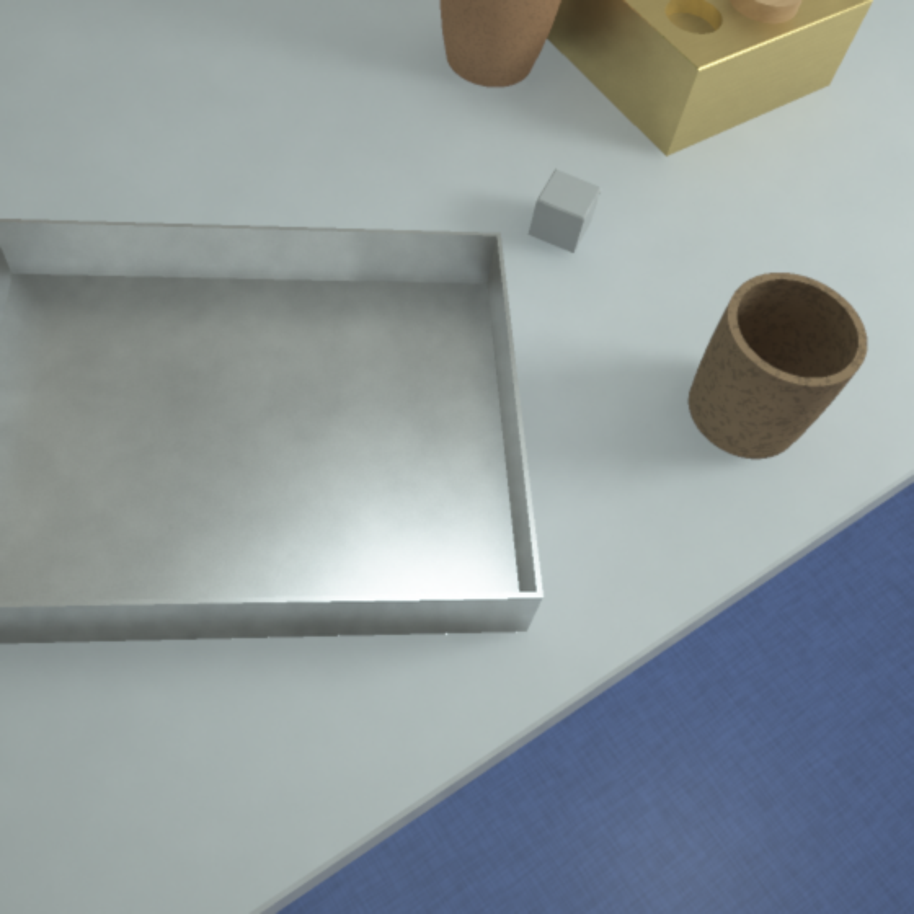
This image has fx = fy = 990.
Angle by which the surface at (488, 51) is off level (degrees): 80
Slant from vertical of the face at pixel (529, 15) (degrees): 5
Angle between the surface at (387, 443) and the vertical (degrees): 90
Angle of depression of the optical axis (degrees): 59
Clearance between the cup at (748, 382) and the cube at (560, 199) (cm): 9.6
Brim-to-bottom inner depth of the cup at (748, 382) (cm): 6.1
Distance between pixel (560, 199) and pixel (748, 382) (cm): 15.4
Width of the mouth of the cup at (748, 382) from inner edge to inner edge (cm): 5.6
